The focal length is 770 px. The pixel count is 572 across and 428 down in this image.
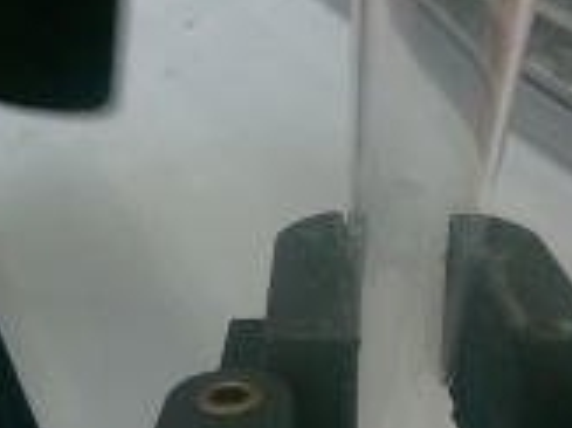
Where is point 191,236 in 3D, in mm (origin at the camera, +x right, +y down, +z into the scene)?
(-33, 9, 272)

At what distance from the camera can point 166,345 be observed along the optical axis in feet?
0.78

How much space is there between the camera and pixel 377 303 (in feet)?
0.28

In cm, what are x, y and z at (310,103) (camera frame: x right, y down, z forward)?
(1.1, -4.4, 31.6)

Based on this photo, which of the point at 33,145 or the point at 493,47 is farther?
the point at 33,145

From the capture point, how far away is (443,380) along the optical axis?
0.09 metres

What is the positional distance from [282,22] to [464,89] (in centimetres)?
30.8

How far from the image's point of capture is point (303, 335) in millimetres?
77

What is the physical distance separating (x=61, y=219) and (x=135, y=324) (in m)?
0.07

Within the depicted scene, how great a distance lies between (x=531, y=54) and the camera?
286mm

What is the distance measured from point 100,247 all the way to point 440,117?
223mm

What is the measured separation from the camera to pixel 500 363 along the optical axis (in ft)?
0.26

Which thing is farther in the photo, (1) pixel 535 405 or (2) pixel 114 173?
(2) pixel 114 173

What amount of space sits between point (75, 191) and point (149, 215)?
3.7 cm

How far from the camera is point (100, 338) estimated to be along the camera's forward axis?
0.809 ft

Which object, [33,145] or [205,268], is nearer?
[205,268]

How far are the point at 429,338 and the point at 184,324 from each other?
16.5 centimetres

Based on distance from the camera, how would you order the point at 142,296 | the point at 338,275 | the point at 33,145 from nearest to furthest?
the point at 338,275
the point at 142,296
the point at 33,145

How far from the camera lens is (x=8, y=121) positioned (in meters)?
0.35

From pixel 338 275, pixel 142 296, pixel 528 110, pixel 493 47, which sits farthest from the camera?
pixel 528 110

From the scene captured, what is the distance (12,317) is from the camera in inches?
10.27

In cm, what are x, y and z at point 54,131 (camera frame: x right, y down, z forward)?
(-9.7, -3.4, 33.5)

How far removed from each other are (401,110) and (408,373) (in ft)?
0.12
